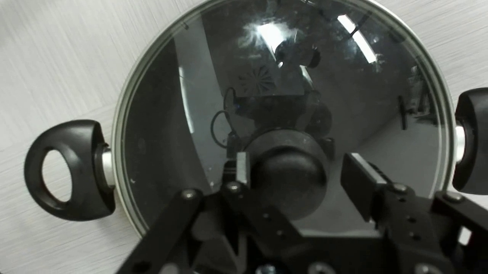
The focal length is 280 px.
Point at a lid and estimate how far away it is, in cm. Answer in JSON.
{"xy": [202, 86], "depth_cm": 21.2}
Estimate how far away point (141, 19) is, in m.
0.306
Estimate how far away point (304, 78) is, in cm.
20.3
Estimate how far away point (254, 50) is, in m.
0.202
